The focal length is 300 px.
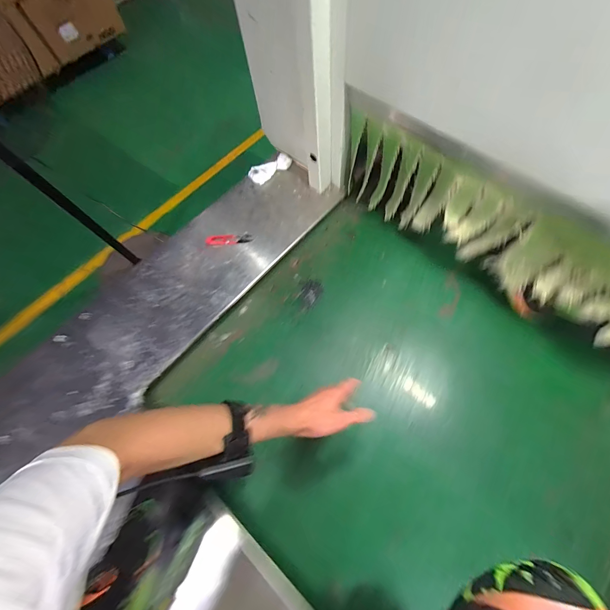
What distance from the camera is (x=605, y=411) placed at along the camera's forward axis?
1.806 ft

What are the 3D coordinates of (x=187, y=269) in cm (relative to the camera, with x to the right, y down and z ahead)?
(-25.5, -8.0, 68.0)

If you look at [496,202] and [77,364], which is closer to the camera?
[496,202]

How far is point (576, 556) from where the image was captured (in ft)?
1.580

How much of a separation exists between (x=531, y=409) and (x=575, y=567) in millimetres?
231

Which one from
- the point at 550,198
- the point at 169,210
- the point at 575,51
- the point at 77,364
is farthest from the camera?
the point at 169,210

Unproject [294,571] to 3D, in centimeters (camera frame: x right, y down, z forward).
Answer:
(-1.4, 42.3, 50.9)

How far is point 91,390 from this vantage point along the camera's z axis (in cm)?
60.7

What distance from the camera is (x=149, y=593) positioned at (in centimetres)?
44.3

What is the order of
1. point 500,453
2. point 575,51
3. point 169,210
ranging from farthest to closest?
1. point 169,210
2. point 500,453
3. point 575,51

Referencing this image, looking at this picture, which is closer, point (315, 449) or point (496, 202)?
point (496, 202)

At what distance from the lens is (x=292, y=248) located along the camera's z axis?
698 mm

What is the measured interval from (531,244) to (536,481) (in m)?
0.410

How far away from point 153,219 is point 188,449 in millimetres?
1376

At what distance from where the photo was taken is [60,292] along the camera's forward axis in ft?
4.561

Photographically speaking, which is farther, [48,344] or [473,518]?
[48,344]

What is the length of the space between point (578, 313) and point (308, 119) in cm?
59.2

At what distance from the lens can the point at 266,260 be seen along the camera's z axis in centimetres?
68.4

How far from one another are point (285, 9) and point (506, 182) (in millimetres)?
430

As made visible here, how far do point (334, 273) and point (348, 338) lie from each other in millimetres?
153

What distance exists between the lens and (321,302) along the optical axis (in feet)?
2.208

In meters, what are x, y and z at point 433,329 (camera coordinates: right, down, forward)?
(0.271, 0.049, 0.627)

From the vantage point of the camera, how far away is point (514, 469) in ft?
1.736
